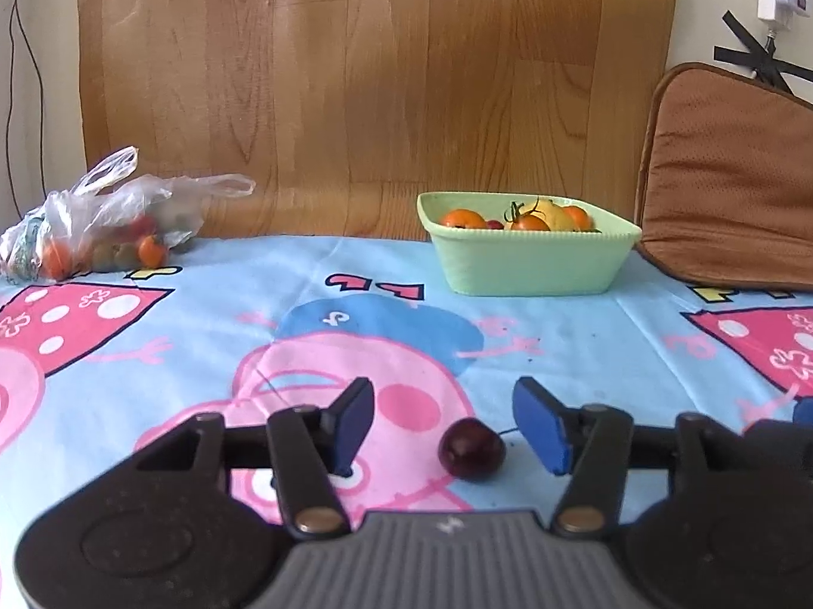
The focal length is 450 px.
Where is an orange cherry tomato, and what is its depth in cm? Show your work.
Location: (467, 220)
Endpoints: (441, 218), (484, 218)
Span in the image = 484 - 441 = 43 px
Real span ≈ 3.2 cm
Depth = focal length · real span / span in the image = 450 · 3.2 / 43 = 33.5 cm
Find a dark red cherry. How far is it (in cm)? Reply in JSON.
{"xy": [470, 448], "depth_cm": 16.1}
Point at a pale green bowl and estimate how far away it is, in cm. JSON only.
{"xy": [484, 263], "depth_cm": 31.3}
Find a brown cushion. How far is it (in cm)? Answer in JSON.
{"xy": [745, 168], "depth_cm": 45.0}
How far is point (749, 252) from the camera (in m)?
0.45
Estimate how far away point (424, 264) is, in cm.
38.8
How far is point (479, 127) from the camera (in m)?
0.46
